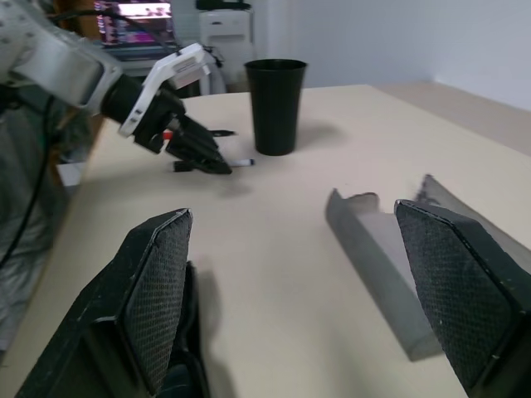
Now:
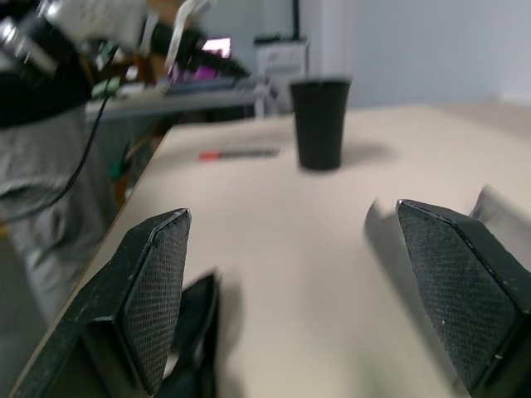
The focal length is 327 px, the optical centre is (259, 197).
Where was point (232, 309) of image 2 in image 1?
[209, 297]
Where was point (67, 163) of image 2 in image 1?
out of view
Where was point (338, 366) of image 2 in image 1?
[313, 343]
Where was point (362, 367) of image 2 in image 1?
[333, 341]
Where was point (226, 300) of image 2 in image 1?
[201, 289]
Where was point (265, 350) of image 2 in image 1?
[245, 334]
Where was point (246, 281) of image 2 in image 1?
[219, 268]
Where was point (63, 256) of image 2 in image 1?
out of view
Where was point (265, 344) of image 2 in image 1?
[245, 328]
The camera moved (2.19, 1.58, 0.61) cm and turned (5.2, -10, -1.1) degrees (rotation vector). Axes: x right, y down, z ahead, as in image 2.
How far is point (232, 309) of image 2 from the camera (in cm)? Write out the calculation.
Same point in image 1: (209, 297)
Lens distortion: small
With the camera's turn undone = (209, 297) rotated by (-5.2, 10, 1.1) degrees = (264, 329)
Shift in x = 264 - 232 = 32 px
Pixels from centre = 264 - 259 = 5 px
Depth = (focal length · move right - pixels from centre · move ahead) / shift = (327 · 2.19 - 5 · 0.61) / 32 = (716.13 - 3.05) / 32 = 713.08 / 32 = 22.3 cm
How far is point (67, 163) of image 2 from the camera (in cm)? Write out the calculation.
Same point in image 1: out of view, so can't triangulate
Depth by eye ≈ 78.8 cm
